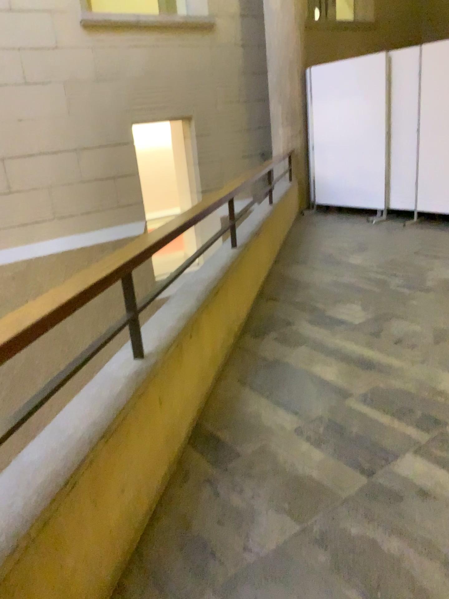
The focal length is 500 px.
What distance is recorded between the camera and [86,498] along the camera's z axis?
144 cm

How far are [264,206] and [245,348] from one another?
75.7 inches

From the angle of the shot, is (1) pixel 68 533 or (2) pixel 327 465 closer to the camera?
(1) pixel 68 533

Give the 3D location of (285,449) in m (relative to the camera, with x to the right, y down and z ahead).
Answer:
(0.27, 0.68, 2.18)

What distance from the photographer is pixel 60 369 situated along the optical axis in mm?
1511

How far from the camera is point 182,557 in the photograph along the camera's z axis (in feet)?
5.51

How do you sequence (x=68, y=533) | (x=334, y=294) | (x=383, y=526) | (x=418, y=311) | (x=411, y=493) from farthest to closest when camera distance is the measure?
(x=334, y=294), (x=418, y=311), (x=411, y=493), (x=383, y=526), (x=68, y=533)

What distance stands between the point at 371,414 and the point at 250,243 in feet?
6.31

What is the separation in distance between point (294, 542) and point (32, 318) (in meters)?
1.14

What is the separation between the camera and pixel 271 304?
3.91m

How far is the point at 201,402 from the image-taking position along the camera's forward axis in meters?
2.55

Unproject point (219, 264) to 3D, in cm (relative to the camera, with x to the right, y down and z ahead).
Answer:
(-2, -19, 332)

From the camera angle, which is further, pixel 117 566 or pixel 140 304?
pixel 140 304

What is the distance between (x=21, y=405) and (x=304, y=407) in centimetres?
152

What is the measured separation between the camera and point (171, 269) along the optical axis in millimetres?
3012

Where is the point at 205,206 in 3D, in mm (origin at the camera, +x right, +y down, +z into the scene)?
(-105, -516, 2959)

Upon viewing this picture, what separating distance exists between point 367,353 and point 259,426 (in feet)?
3.11

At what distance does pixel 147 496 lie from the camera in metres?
1.83

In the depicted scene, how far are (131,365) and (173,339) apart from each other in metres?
0.26

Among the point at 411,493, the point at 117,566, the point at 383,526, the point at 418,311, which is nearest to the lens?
the point at 117,566

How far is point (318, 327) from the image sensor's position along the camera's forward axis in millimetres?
3396

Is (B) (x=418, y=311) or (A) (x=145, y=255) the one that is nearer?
(A) (x=145, y=255)

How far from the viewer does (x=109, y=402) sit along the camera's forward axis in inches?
68.6
